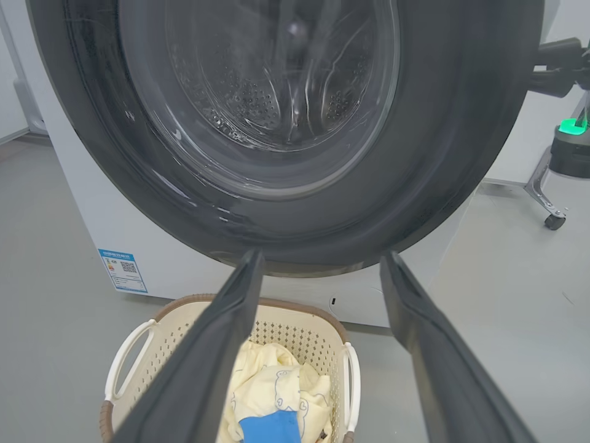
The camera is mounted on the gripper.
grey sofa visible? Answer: No.
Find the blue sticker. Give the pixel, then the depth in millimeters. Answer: (121, 271), 574 mm
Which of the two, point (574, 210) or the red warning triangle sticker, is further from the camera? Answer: I don't see the red warning triangle sticker anywhere in the frame.
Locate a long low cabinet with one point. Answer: No long low cabinet in view, so I can't say.
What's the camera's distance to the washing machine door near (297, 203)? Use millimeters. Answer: 400 mm.
